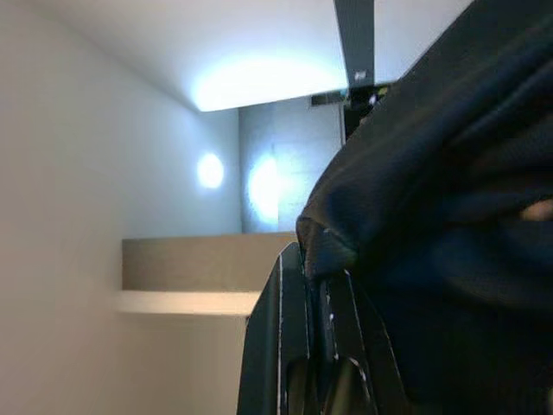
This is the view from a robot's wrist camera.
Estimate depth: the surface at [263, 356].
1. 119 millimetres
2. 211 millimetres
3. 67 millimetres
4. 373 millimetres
3
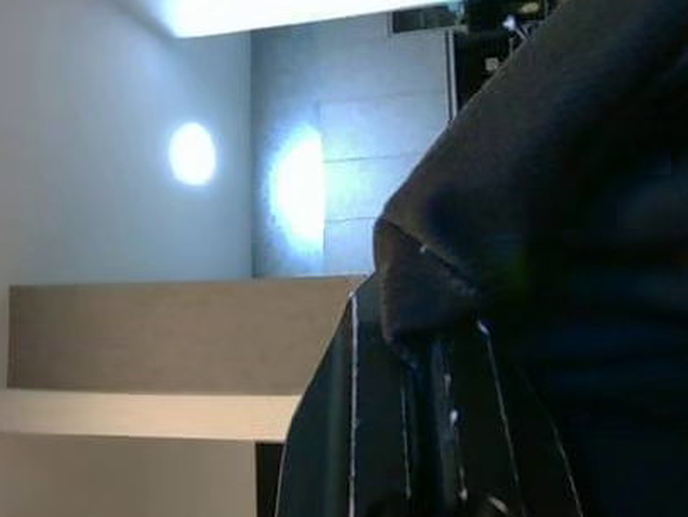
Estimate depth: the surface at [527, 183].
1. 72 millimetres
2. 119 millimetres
1
